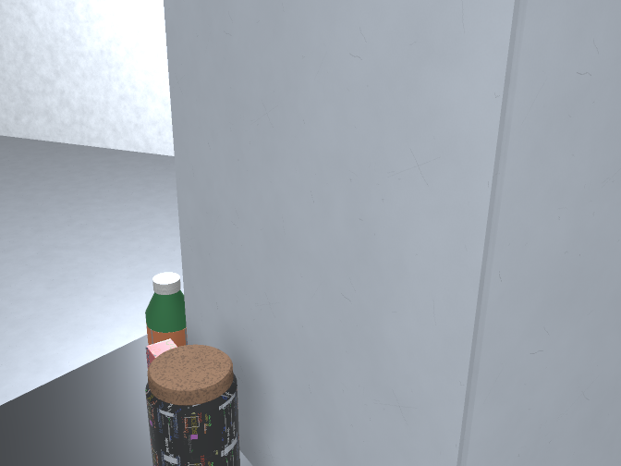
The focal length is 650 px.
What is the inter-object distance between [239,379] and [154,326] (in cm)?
14.4

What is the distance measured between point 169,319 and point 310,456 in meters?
0.250

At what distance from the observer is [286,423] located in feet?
1.817

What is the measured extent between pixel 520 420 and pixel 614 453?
0.475 feet

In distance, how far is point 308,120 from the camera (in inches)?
16.98

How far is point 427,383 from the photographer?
0.387 m

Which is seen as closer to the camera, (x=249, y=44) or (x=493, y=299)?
(x=493, y=299)

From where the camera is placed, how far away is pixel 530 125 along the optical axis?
12.24 inches

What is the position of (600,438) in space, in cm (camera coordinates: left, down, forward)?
(-20.3, 14.5, 47.0)

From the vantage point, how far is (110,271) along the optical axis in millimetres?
2494

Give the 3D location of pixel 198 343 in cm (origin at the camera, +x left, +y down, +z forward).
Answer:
(12.0, 11.8, 69.1)

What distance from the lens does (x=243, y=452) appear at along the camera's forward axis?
25.56 inches

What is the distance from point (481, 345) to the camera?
0.348 meters

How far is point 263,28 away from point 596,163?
234 mm

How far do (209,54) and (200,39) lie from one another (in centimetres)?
1.9

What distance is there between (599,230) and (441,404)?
0.436ft

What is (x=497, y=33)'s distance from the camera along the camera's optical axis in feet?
0.965

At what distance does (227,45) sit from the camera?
0.500 meters

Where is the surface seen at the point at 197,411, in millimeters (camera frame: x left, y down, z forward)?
(95, 150, 544)
